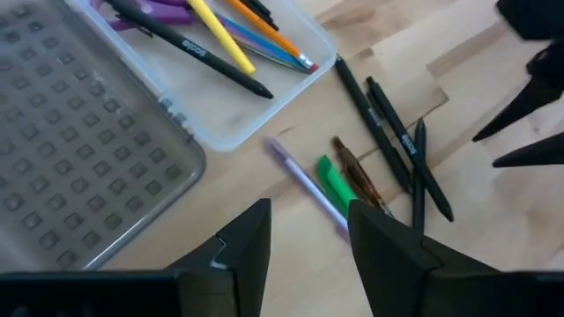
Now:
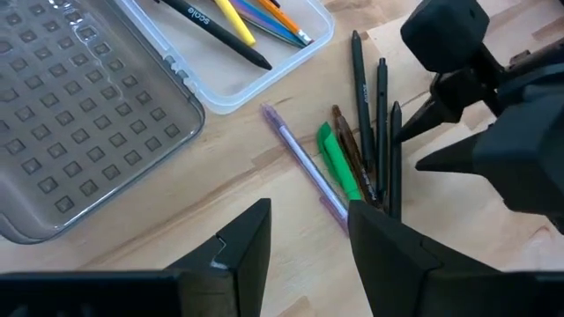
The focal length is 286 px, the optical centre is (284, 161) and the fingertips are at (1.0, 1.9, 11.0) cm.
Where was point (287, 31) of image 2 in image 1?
[288, 55]
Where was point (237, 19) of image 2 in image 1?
[234, 46]
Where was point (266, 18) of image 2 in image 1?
[265, 43]
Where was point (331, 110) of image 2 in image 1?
[333, 142]
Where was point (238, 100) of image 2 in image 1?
[240, 137]
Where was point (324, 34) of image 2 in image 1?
[326, 57]
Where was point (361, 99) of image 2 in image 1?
[371, 121]
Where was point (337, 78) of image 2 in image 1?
[340, 103]
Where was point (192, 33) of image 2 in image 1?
[189, 66]
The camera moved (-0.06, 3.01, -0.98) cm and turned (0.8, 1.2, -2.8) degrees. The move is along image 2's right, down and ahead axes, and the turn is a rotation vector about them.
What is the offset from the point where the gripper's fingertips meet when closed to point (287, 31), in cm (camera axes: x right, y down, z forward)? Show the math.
In image 1: (288, 55)
Lens distortion: small
Corrected for the turn = (288, 55) rotated by (-0.8, -1.2, 2.8) degrees = (287, 60)
Disparity in y = 60 − 31 = 29 px
Pixels from centre = 60 − 161 = -101 px
Depth = (focal length × move down − pixels from centre × move ahead) ÷ disparity = (286 × 3.01 − (-101) × (-0.98)) ÷ 29 = (860.86 − 98.98) ÷ 29 = 761.88 ÷ 29 = 26.3 cm
Right of the camera = (x − centre x) × depth ÷ focal length = (287 − 284) × 26.3 ÷ 286 = 0.3 cm
Down from the camera = (y − centre y) × depth ÷ focal length = (31 − 161) × 26.3 ÷ 286 = -12.0 cm
Offset = (right, down, depth) − fingertips = (0.3, -12.0, 26.3) − (1.0, 1.9, 11.0) = (-0.7, -13.9, 15.3) cm
Between the fingers? no
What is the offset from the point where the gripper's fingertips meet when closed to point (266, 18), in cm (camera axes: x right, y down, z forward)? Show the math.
In image 1: (265, 43)
Lens distortion: small
Corrected for the turn = (265, 43) rotated by (-0.8, -1.2, 2.8) degrees = (265, 47)
Disparity in y = 47 − 18 = 29 px
Pixels from centre = 47 − 161 = -114 px
Depth = (focal length × move down − pixels from centre × move ahead) ÷ disparity = (286 × 3.01 − (-114) × (-0.98)) ÷ 29 = (860.86 − 111.72) ÷ 29 = 749.14 ÷ 29 = 25.8 cm
Right of the camera = (x − centre x) × depth ÷ focal length = (266 − 284) × 25.8 ÷ 286 = -1.6 cm
Down from the camera = (y − centre y) × depth ÷ focal length = (18 − 161) × 25.8 ÷ 286 = -12.9 cm
Offset = (right, down, depth) − fingertips = (-1.6, -12.9, 25.8) − (1.0, 1.9, 11.0) = (-2.6, -14.8, 14.8) cm
Between the fingers? no
